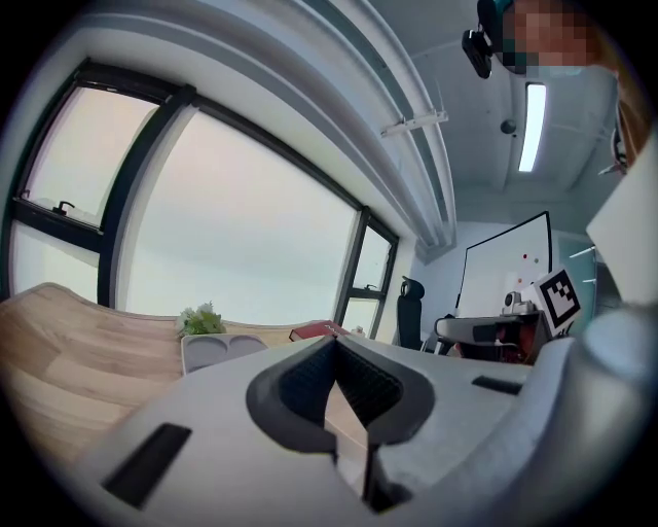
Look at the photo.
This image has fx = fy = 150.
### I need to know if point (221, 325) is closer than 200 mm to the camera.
No

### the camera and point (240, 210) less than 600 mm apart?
No

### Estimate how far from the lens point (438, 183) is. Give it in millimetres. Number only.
2422

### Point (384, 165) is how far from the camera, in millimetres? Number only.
1123

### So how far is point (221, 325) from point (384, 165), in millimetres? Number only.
1455

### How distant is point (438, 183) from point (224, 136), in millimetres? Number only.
3280

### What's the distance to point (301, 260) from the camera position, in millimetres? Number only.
1146

